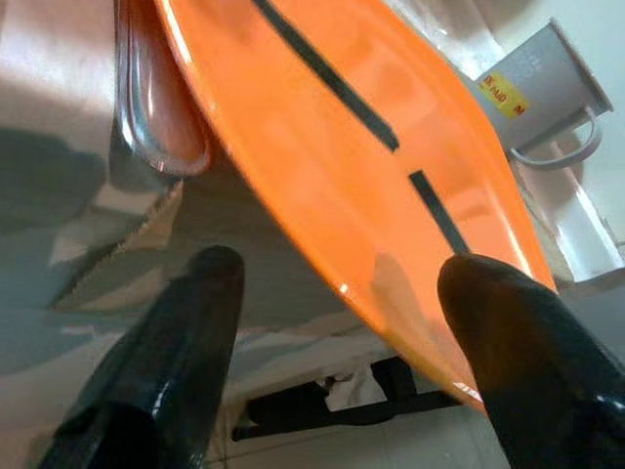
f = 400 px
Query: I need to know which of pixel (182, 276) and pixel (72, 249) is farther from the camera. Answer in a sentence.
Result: Between pixel (72, 249) and pixel (182, 276), the one that lies farther from the camera is pixel (72, 249).
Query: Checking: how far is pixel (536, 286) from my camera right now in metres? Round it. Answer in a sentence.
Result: The camera sees pixel (536, 286) at a depth of 0.08 metres.
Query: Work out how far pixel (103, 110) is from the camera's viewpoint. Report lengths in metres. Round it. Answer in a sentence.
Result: From the viewpoint of this photo, pixel (103, 110) is 0.09 metres away.
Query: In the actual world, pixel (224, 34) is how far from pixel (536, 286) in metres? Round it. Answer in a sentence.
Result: From pixel (224, 34) to pixel (536, 286) it is 0.10 metres.
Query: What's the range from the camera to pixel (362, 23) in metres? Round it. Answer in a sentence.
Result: Measured from the camera, pixel (362, 23) is 0.21 metres away.
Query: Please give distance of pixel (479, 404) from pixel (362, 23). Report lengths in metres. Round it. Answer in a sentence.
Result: The vector from pixel (479, 404) to pixel (362, 23) has a length of 0.19 metres.
